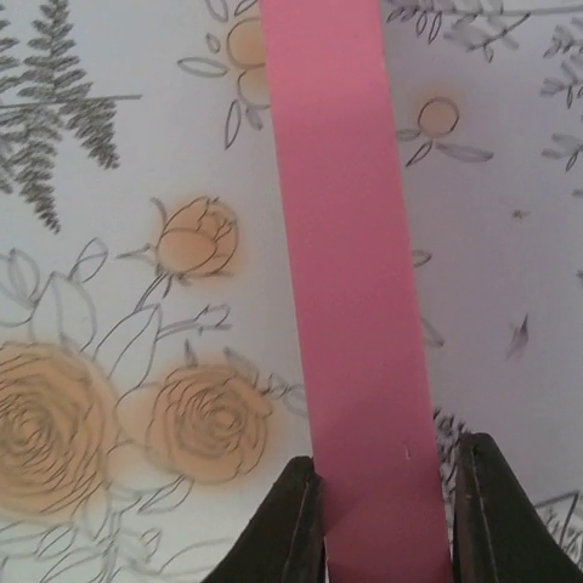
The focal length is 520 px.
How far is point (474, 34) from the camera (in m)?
0.108
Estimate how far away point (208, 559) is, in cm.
11.3
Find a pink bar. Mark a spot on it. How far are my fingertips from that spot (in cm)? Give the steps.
Where the fingertips would meet: pixel (366, 481), depth ≈ 9.5 cm
Pink bar: pixel (373, 431), depth ≈ 7.9 cm
Ahead = object depth − fingertip depth = 7.9 − 9.5 = -1.6 cm
Right of the fingertips ≈ 0.1 cm
Down from the fingertips ≈ -1.4 cm
Straight-line distance = √(ahead² + right² + down²) = √((-1.6)² + 0.1² + (-1.4)²) = 2.1 cm
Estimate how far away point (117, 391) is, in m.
0.115
